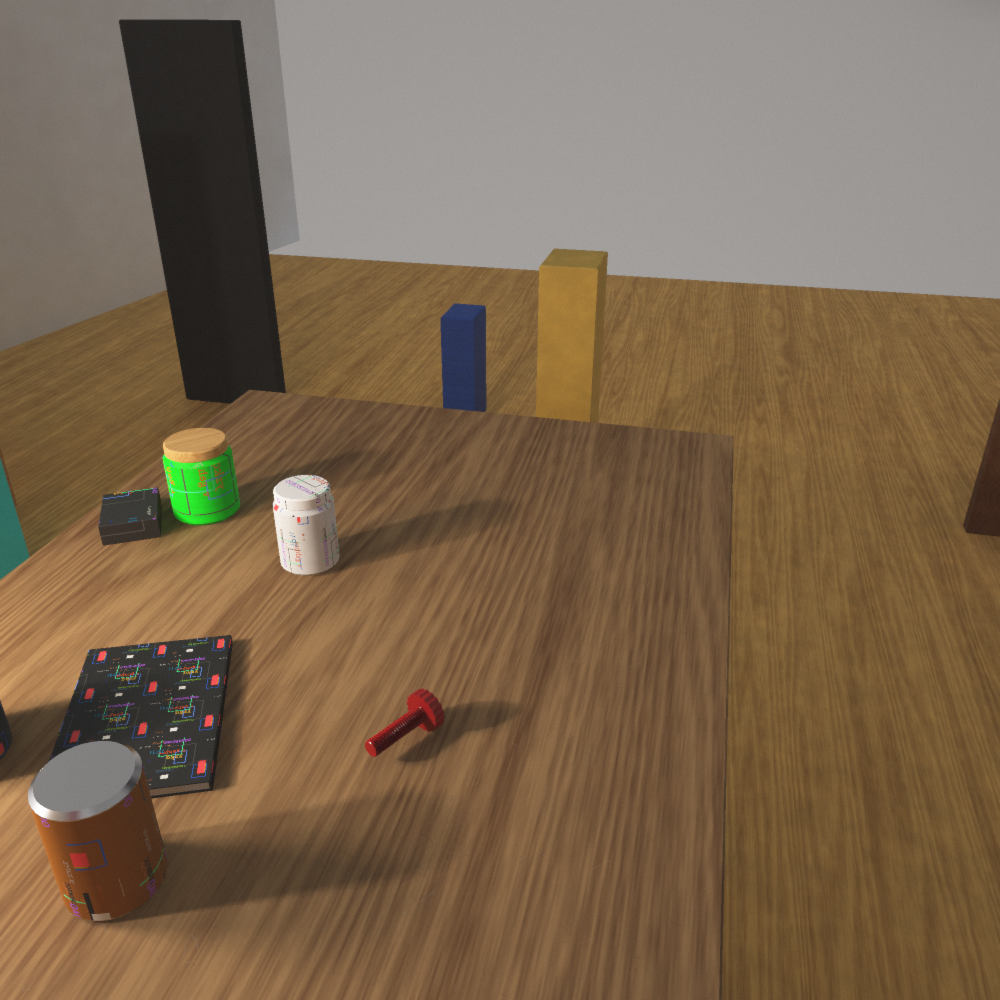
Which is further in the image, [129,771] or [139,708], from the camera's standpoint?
[139,708]

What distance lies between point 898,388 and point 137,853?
3563mm

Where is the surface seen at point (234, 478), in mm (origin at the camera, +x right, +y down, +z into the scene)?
(-342, -28, 1151)

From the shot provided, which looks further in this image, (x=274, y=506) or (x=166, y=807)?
(x=274, y=506)

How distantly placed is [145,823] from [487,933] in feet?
0.841

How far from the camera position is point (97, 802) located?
1.970ft

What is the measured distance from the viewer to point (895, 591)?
2330 millimetres

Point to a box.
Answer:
(130, 516)

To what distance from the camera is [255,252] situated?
3119 mm

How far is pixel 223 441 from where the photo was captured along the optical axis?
112.1cm

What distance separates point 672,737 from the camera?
2.656 feet

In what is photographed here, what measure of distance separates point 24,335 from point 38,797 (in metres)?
4.049

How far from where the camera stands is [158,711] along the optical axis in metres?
0.823

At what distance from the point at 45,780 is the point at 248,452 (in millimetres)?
765

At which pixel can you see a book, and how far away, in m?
[155,708], 0.826 m

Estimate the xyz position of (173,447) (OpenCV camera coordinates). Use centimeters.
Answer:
(-40.4, -6.5, 110.4)

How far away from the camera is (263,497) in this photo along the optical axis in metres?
1.209

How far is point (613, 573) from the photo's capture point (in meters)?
1.046

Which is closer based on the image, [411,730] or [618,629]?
[411,730]
